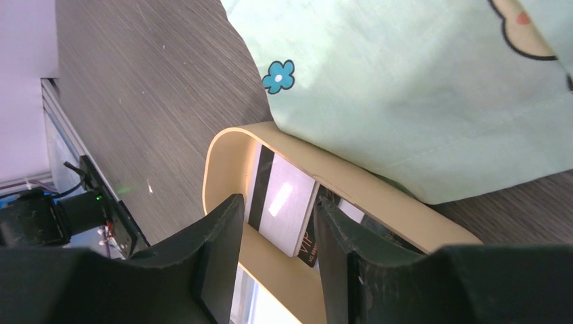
### What is the distance between the camera and the spot at pixel <140, 241>? Tell me briefly.
0.454 metres.

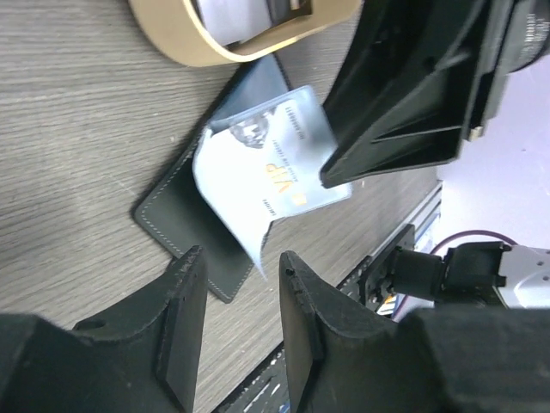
### What is the distance between the camera and the spot at pixel <340, 95>? Tell me briefly.
0.221 metres.

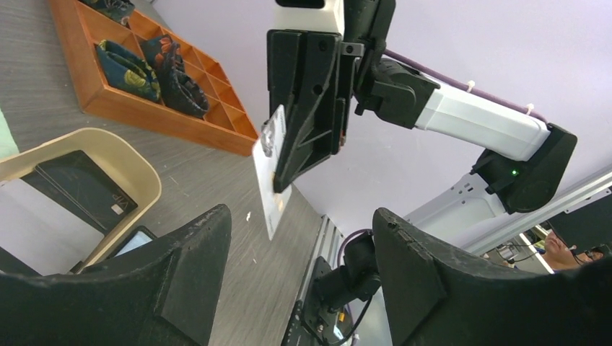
### What is the distance between the camera and the spot at pixel <92, 176>? Tell me briefly.
0.323 metres.

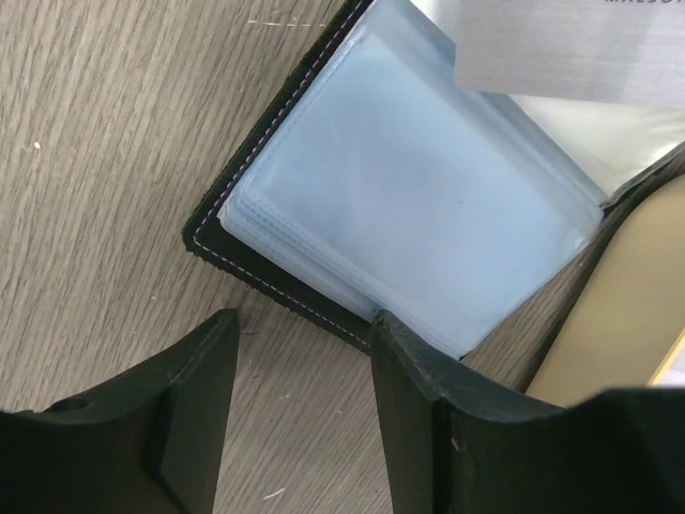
### What is the distance between the camera and the spot at pixel <332, 475>? Tell me briefly.
0.183 metres.

